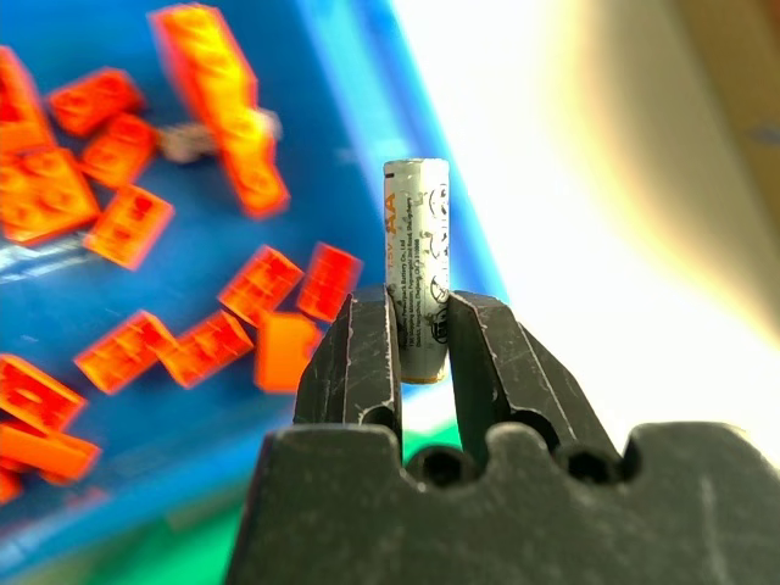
<question>When swapping the orange brick located at <126, 232> and the battery located at <416, 182>, which object travels toward the left of the frame: the orange brick located at <126, 232> or the battery located at <416, 182>?</question>
<answer>The battery.</answer>
<question>In the camera's image, would moving the orange brick located at <126, 232> straight to the left head it toward the battery located at <416, 182>?</question>
<answer>No.</answer>
